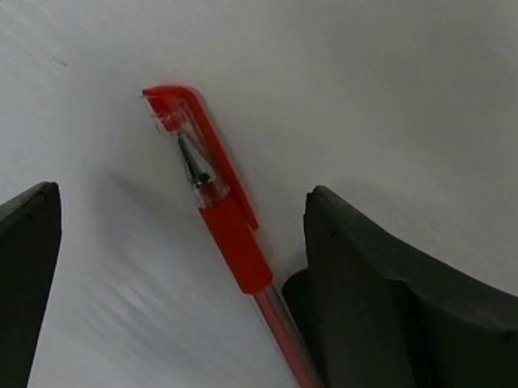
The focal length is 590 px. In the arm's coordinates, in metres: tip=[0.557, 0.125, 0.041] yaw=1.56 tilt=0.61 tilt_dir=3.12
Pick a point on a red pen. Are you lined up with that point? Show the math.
Red pen: at (178, 110)
Spot straight below the gripper: (182, 177)
Error right in the picture ≈ -0.001 m
Error up in the picture ≈ 0.019 m
Picture right, in the arm's axes = (cos(yaw), sin(yaw)) = (cos(1.56), sin(1.56)) = (0.011, 1.000)
Picture up, in the arm's axes = (-sin(yaw), cos(yaw)) = (-1.000, 0.011)
Move = error right × picture right + error up × picture up = -0.001 × (0.011, 1.000) + 0.019 × (-1.000, 0.011) = (-0.019, -0.001) m
New position = tip + move = (0.557, 0.125) + (-0.019, -0.001) = (0.538, 0.124) m
Length of the move = √((-0.019)² + (-0.001)²) = 0.019 m
Lined up (within 0.02 m)? 0.019 < 0.02, so yes
